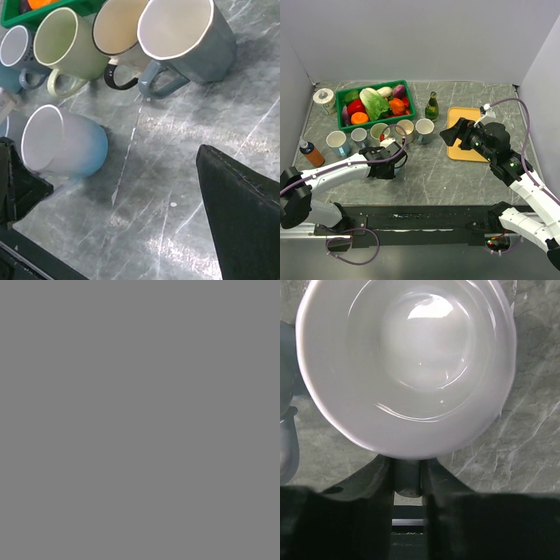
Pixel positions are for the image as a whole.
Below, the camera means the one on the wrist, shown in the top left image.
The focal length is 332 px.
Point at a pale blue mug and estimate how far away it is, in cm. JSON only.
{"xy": [67, 142], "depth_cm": 41.4}
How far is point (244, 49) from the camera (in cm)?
39.3
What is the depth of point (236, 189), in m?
0.102
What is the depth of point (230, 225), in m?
0.107
